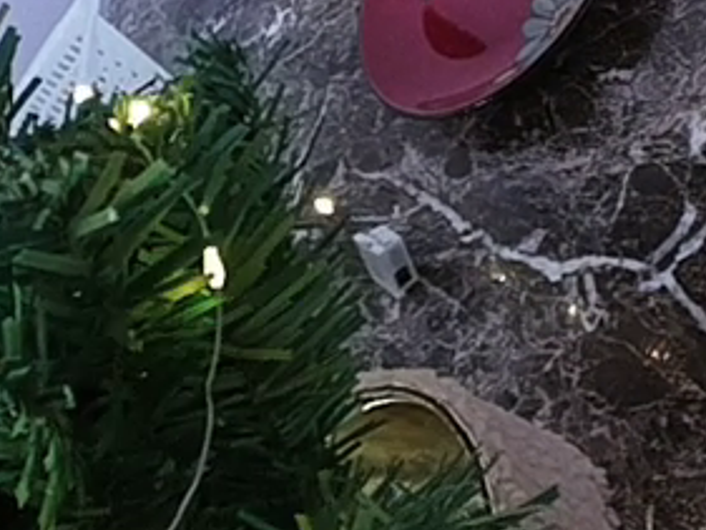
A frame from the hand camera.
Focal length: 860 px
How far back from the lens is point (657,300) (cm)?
26.2 centimeters

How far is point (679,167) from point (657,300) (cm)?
4.4 centimeters

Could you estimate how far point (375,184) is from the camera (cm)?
39.5 centimeters

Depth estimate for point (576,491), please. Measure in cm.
24.3 centimeters

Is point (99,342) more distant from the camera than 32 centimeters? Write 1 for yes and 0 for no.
0

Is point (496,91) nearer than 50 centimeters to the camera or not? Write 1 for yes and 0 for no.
1

